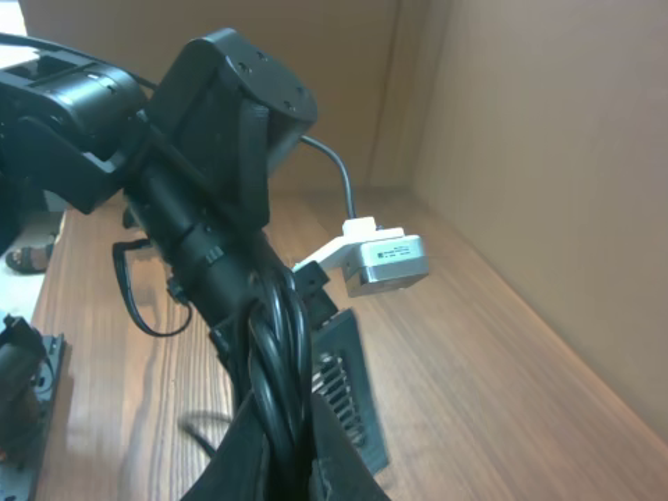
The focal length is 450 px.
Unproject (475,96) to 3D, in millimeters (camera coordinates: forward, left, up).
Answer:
(872, -262, 289)

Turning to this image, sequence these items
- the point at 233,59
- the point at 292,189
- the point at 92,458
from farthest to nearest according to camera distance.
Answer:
the point at 292,189 → the point at 92,458 → the point at 233,59

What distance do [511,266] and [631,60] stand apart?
36.8cm

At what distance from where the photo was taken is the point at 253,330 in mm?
87

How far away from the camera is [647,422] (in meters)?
0.629

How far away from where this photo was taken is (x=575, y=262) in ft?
2.362

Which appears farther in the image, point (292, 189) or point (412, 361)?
point (292, 189)

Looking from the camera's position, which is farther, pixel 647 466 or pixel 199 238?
pixel 647 466

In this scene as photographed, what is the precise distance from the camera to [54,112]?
8.10 inches

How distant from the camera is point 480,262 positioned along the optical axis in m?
0.903

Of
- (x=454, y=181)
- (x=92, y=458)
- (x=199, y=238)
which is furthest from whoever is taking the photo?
(x=454, y=181)

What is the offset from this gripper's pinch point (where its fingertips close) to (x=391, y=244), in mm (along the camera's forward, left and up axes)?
(172, -42, 38)

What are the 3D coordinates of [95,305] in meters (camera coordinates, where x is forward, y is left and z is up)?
(0.682, 0.380, -0.087)

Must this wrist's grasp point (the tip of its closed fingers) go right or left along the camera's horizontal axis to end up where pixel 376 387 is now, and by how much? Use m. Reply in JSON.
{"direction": "right", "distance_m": 0.066}

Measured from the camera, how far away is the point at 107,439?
0.505 m

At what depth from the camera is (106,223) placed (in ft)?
2.871

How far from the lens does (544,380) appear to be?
0.670 meters

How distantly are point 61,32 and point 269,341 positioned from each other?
89.9 centimetres

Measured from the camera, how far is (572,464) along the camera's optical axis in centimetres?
56.4

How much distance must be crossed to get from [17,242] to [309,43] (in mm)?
1932

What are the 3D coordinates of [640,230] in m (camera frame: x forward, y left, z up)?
(0.619, -0.394, 0.026)

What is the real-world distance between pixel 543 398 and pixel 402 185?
61.6 centimetres

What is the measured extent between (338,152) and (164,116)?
82.2 centimetres

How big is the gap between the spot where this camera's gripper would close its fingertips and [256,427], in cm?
2.2

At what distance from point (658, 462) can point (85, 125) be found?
708mm

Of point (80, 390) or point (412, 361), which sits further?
point (412, 361)

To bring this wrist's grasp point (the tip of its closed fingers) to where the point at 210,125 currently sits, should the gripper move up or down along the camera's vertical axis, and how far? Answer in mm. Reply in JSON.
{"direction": "up", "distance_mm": 96}
